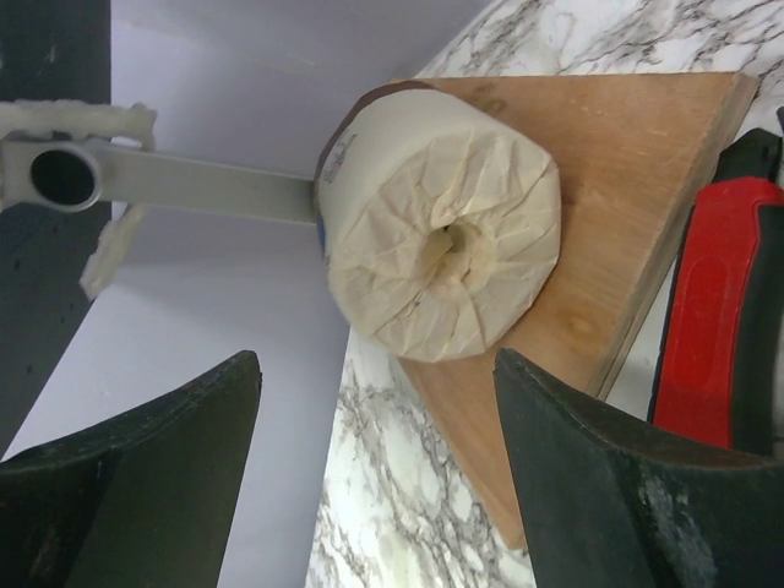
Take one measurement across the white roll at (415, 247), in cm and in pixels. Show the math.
Real span ≈ 11.2 cm
Edges: (365, 335), (491, 118)
Span in the image = √((491 - 365)² + (335 - 118)²) = 251 px
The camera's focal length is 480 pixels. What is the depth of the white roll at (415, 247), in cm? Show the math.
Depth = focal length · real span / span in the image = 480 · 11.2 / 251 = 21.4 cm
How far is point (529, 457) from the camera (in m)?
0.11
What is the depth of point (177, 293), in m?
0.55
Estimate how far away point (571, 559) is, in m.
0.09
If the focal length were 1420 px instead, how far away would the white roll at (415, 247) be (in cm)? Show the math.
Depth = focal length · real span / span in the image = 1420 · 11.2 / 251 = 63.4 cm
